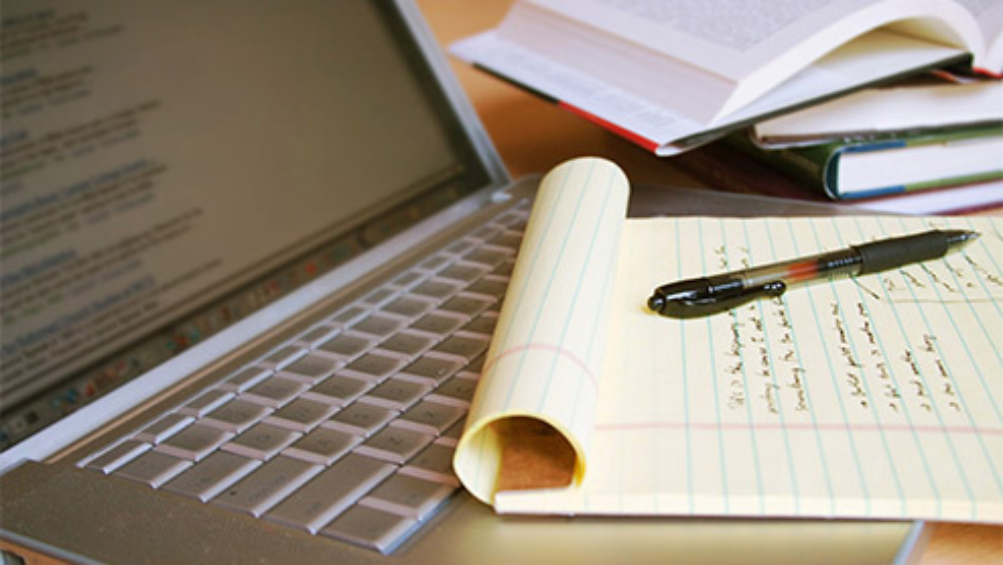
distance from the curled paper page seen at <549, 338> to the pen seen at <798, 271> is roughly 0.123 meters
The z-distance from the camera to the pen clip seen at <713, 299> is 0.543 meters.
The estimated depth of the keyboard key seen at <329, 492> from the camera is 0.484 meters.
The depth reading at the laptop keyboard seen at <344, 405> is 0.533 meters.
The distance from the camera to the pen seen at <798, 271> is 0.560 meters.
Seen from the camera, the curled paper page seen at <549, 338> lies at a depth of 0.490 meters.
